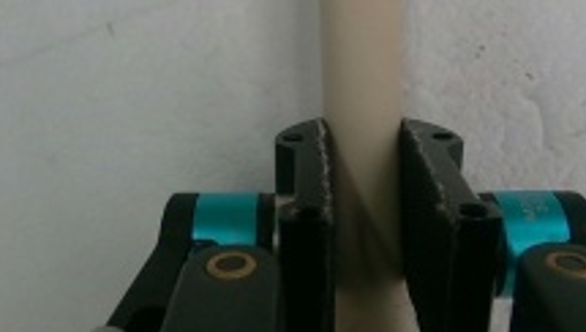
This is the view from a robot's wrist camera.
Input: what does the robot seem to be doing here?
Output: gripping a pale rod
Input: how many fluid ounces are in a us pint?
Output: there are 16 us fluid ounces in a us pint.
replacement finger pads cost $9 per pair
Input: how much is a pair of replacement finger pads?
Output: $9 per pair
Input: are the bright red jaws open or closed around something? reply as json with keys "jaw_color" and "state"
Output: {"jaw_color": "black, not red", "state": "closed around something"}
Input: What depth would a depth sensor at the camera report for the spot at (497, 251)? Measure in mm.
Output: 70 mm
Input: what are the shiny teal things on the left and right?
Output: metallic gripper parts
